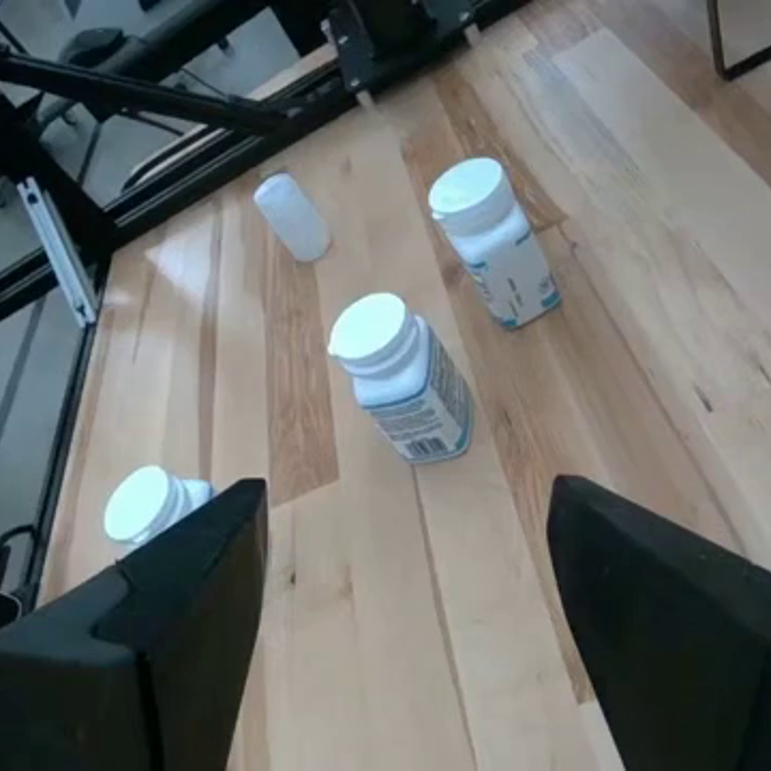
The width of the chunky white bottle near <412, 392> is 48 millimeters.
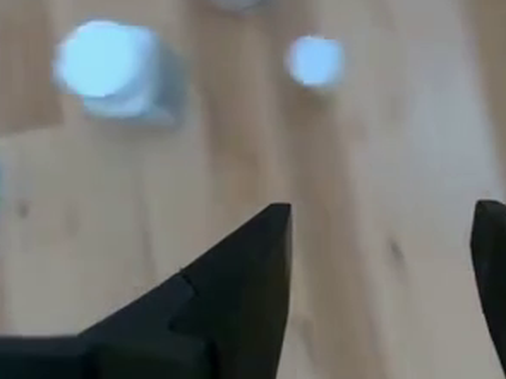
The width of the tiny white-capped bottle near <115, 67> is 48 millimeters.
